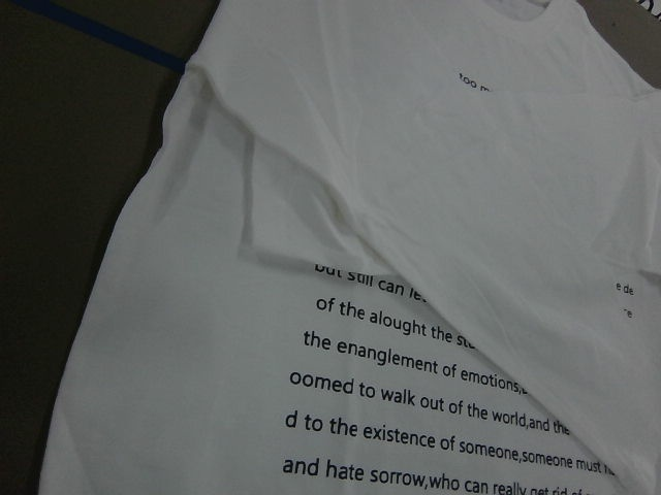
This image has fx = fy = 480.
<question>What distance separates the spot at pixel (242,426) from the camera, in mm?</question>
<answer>242</answer>
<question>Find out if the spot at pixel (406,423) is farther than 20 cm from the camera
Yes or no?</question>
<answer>Yes.</answer>
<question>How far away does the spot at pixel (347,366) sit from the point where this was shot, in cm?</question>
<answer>27.9</answer>
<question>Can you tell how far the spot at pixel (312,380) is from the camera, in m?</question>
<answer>0.266</answer>
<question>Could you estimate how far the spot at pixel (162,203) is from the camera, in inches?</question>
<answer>9.9</answer>
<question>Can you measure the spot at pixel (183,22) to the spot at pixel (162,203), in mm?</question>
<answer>118</answer>
